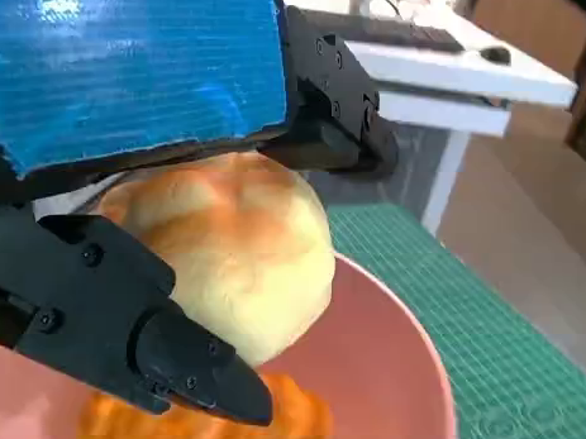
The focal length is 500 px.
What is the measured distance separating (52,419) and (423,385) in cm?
15.1

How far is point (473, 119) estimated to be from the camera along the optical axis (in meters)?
1.00

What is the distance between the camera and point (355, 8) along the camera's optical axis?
1118 millimetres

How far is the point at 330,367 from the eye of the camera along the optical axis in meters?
0.24

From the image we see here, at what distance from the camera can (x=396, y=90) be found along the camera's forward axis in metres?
0.99

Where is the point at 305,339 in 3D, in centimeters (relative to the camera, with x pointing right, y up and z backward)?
(0.7, -6.2, -25.8)

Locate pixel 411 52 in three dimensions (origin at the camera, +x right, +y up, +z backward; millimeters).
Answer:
(239, 335, -993)

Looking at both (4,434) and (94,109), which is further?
(4,434)

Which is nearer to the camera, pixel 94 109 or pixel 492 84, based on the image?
pixel 94 109

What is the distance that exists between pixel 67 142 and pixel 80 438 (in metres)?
0.17

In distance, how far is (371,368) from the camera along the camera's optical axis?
227 mm

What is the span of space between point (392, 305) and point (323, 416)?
57 millimetres

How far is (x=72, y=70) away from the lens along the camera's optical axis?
0.06 meters

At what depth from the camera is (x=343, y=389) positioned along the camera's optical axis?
0.23m

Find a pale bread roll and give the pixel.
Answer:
(238, 246)

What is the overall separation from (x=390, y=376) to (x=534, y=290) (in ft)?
5.29

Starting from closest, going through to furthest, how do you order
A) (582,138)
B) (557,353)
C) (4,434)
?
1. (4,434)
2. (557,353)
3. (582,138)

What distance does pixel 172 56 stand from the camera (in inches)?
2.81
